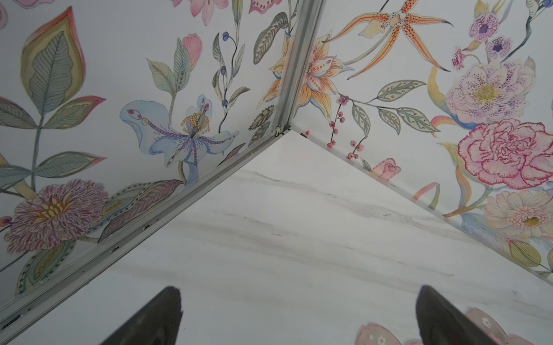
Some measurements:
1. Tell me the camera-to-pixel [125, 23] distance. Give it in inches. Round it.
Approximately 10 inches.
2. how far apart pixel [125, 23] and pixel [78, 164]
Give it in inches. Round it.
Approximately 6 inches.
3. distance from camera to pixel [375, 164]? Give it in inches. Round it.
Approximately 22 inches.
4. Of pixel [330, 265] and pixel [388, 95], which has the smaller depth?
Pixel [330, 265].
